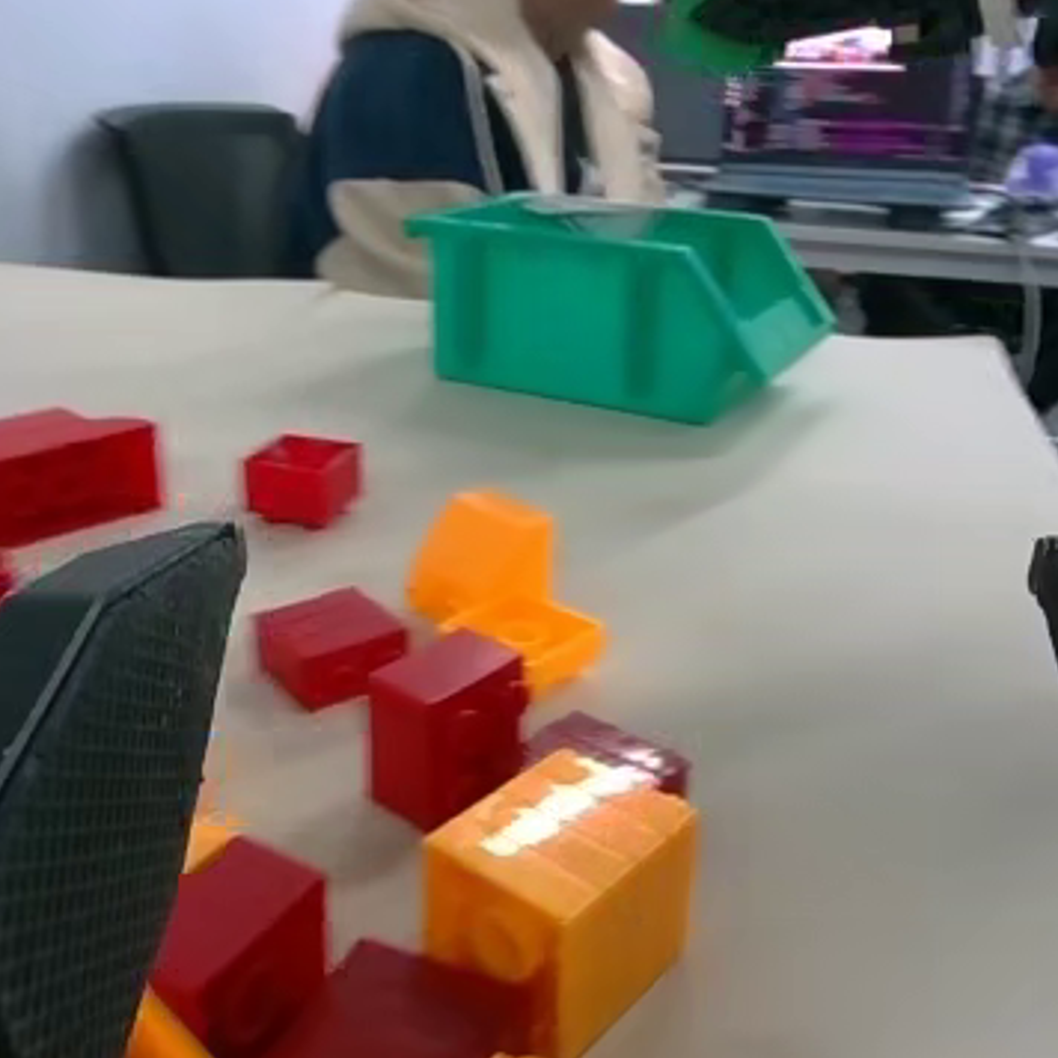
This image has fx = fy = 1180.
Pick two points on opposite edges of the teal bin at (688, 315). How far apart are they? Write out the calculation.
Real span ~ 22.9 cm
Edge pixels: (429, 294), (832, 328)
Span in pixels = sqrt((832 - 429)**2 + (328 - 294)**2) = 404 px
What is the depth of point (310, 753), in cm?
28.9
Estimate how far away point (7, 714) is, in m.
0.065
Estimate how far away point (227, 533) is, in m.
0.102
